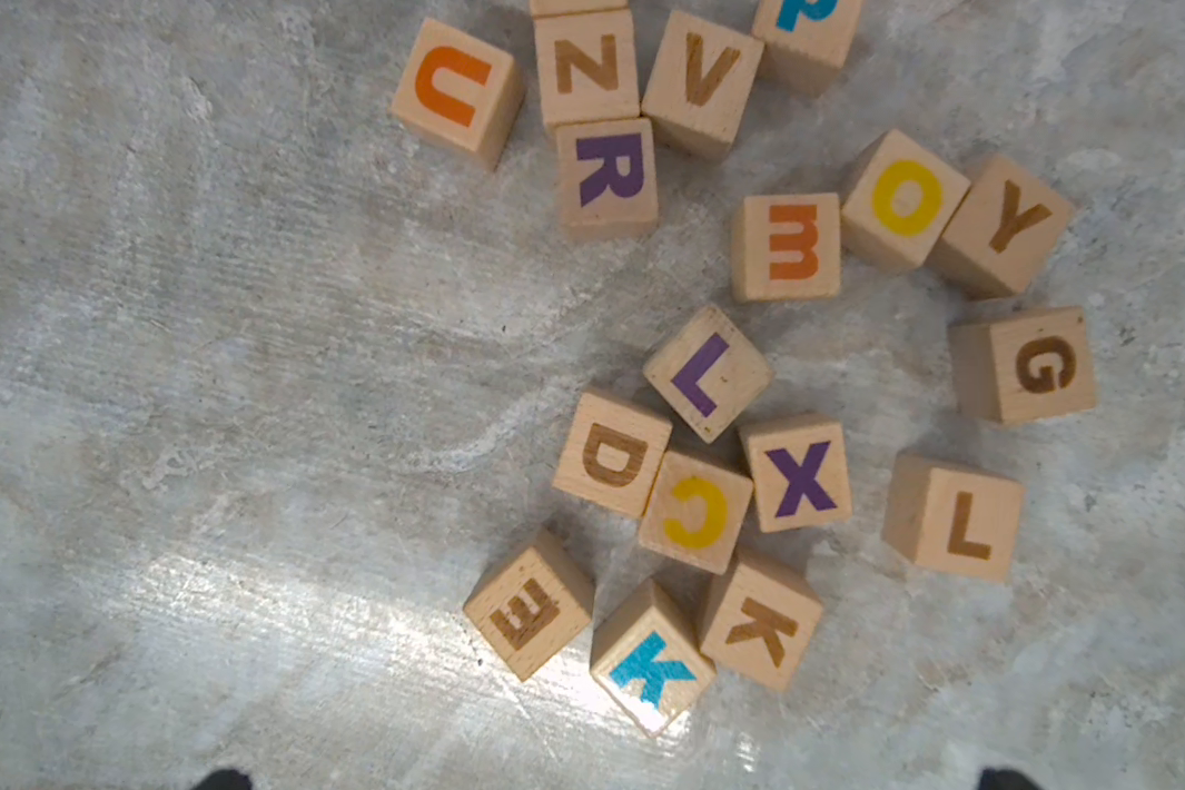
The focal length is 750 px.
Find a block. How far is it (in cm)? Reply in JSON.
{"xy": [463, 84], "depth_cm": 22.7}
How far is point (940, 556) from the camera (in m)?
0.234
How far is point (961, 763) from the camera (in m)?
0.268
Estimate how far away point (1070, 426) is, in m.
0.261
